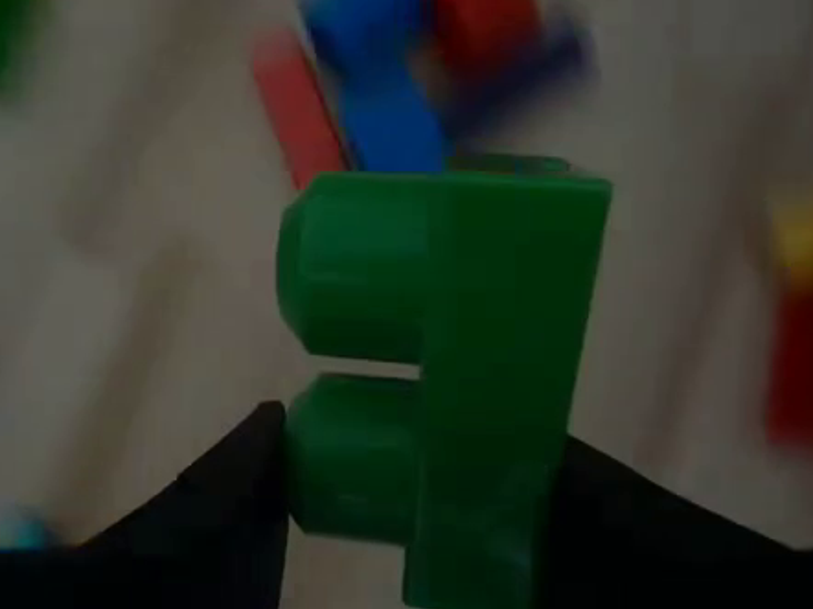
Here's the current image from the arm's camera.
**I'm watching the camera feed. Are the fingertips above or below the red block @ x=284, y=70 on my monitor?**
In the image, the fingertips are below the red block @ x=284, y=70.

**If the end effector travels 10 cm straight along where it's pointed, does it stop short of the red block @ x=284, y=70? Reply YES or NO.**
YES

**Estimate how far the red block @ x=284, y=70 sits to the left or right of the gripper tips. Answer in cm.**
For the red block @ x=284, y=70: 3.8 cm to the left.

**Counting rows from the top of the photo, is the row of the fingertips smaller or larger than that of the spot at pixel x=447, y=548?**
The row number is smaller for the fingertips.

